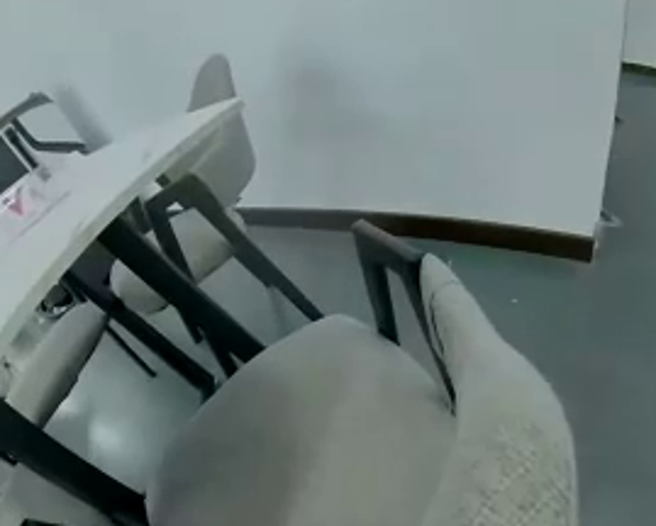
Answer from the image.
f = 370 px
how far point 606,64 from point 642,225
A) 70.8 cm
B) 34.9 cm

A) 70.8 cm

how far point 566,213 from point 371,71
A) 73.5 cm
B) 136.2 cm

A) 73.5 cm

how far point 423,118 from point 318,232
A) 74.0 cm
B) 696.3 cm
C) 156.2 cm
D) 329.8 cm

A) 74.0 cm

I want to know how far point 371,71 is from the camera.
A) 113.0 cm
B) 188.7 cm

A) 113.0 cm

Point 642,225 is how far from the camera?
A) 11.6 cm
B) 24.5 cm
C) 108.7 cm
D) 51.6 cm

C) 108.7 cm

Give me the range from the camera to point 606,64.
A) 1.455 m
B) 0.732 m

B) 0.732 m

